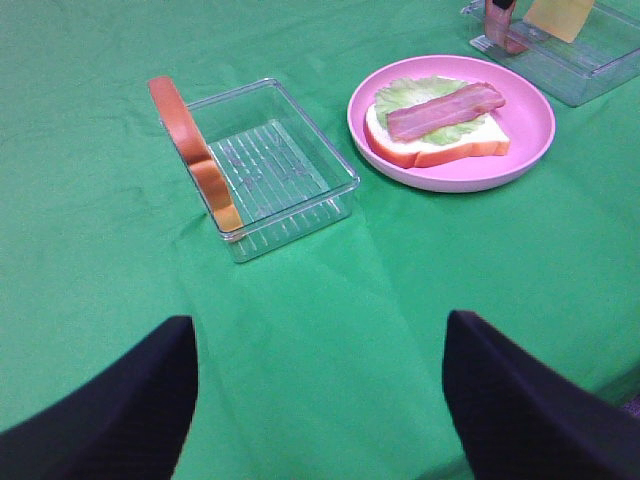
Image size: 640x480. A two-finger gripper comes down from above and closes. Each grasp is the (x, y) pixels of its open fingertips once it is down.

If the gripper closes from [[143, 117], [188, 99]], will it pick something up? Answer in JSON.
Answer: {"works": true}

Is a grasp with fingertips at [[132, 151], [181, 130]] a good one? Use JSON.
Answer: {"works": false, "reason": "finger_hits_object"}

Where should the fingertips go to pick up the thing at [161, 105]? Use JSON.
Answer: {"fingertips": [[298, 158], [334, 142]]}

